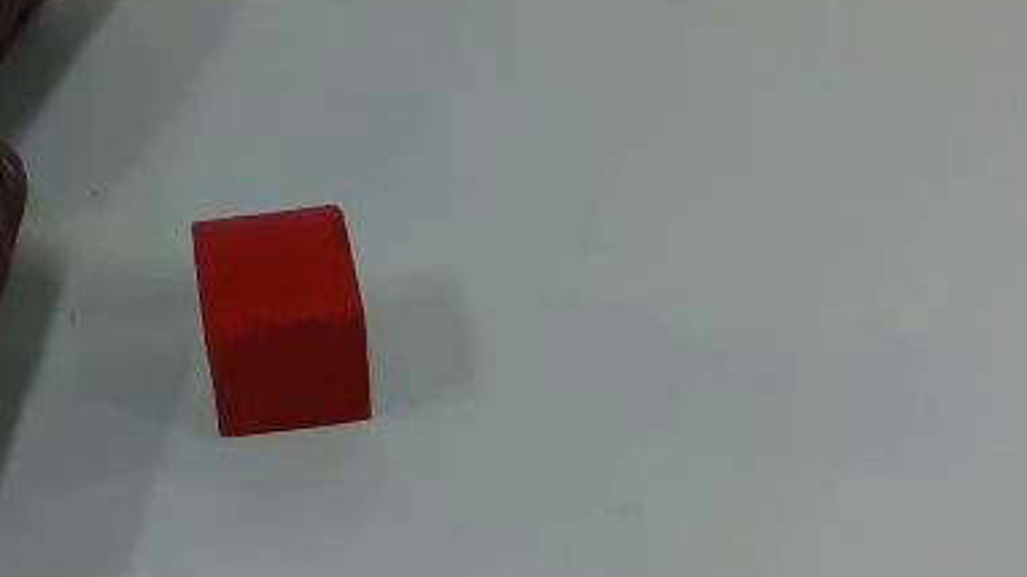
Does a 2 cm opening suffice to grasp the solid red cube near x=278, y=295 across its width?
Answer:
no
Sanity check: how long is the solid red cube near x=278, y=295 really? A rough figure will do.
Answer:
That's around 0.07 m.
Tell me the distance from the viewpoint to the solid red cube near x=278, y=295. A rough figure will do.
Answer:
It's about 0.48 m away.
